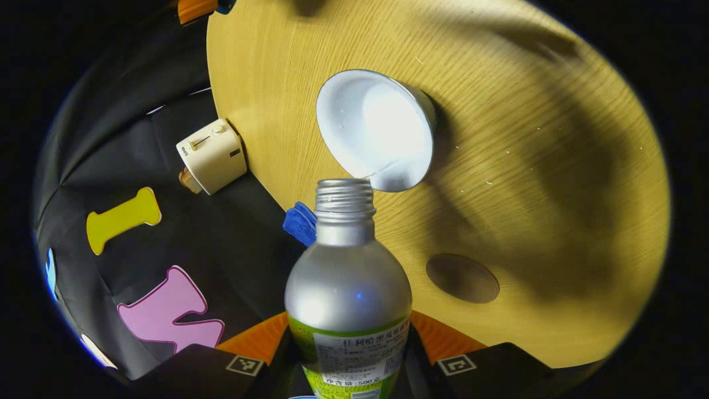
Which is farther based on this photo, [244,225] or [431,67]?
[244,225]

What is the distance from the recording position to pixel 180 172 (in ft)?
1.647

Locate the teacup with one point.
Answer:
(377, 127)

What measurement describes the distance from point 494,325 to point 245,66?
0.616 m

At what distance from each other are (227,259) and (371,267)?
495 millimetres

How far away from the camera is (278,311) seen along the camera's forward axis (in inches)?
16.18

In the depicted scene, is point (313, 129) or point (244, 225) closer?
point (313, 129)

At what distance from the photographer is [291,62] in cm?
18.7

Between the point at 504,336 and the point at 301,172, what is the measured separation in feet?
1.595

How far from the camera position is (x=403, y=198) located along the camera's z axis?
0.212 metres

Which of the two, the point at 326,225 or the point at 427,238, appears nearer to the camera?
the point at 326,225

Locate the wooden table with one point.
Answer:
(525,138)

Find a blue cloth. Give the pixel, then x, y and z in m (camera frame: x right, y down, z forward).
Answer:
(300,223), at (-0.126, 0.062, 0.483)

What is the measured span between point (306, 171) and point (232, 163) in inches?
12.43

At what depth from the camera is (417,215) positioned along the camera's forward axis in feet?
0.695

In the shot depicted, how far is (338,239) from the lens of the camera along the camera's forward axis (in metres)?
0.093

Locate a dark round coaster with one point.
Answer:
(463, 278)

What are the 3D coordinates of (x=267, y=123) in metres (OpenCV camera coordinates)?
(-0.153, -0.155, 0.335)

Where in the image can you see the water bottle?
(349, 290)

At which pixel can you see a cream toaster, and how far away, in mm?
[212, 156], 437 mm

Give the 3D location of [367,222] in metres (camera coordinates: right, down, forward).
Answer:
(0.006, 0.012, 0.096)

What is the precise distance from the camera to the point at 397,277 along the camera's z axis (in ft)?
0.304

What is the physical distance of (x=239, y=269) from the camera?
0.438 m
